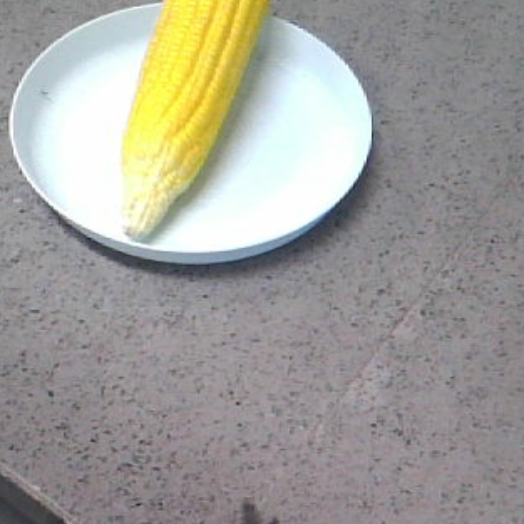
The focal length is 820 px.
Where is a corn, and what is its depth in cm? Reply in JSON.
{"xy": [208, 29], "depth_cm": 41.0}
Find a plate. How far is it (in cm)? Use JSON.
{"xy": [290, 154], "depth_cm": 43.6}
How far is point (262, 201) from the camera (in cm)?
41.7
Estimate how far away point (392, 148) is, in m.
0.445
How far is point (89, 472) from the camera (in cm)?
33.8
